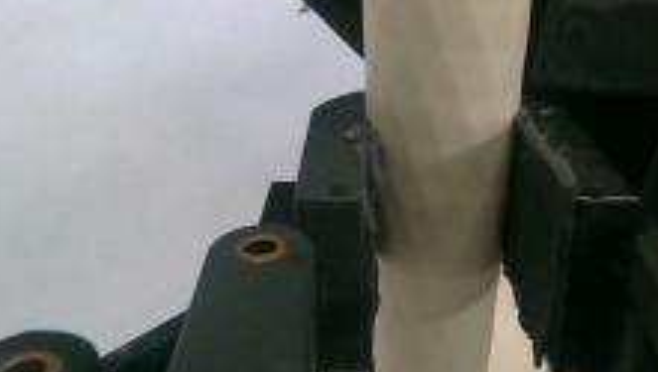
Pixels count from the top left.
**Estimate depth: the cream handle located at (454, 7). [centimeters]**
7.8

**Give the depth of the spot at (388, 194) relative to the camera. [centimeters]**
9.3

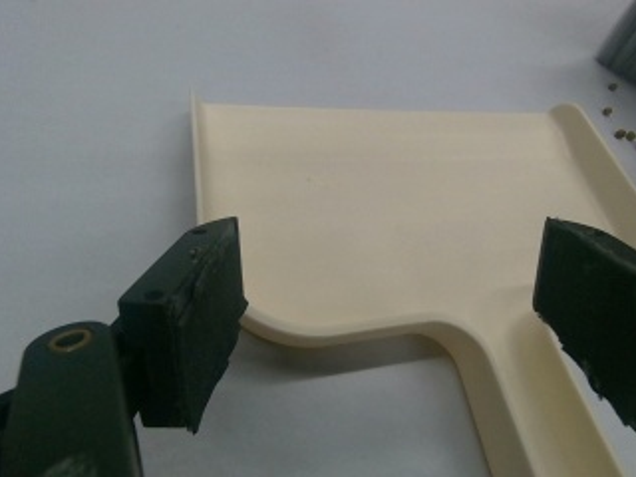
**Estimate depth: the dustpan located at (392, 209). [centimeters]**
16.5

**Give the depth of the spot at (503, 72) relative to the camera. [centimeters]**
23.1

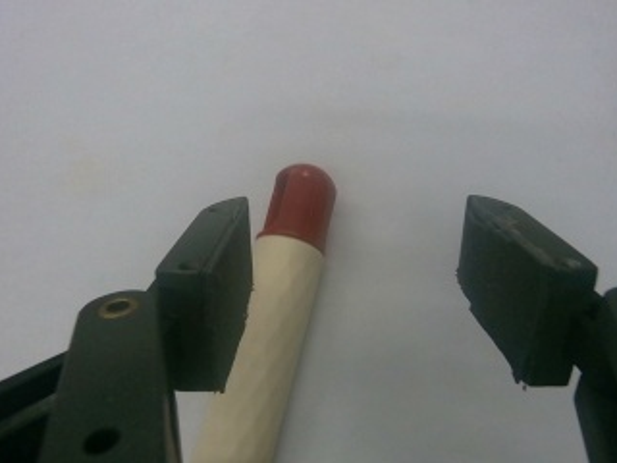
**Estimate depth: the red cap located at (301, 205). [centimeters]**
14.0

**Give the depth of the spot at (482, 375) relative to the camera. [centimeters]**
12.7

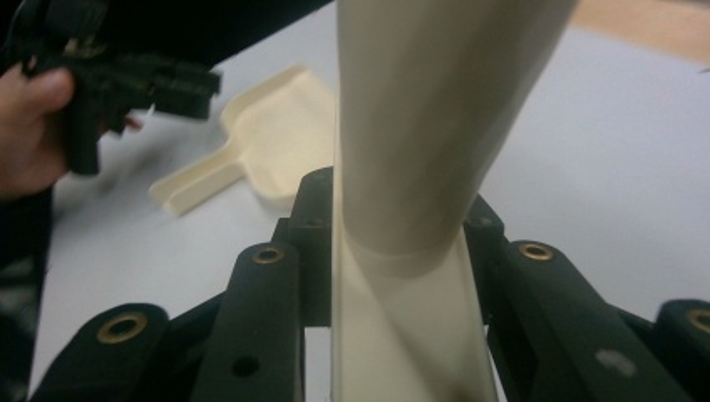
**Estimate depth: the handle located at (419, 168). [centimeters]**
5.7

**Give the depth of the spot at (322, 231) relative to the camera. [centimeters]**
8.2

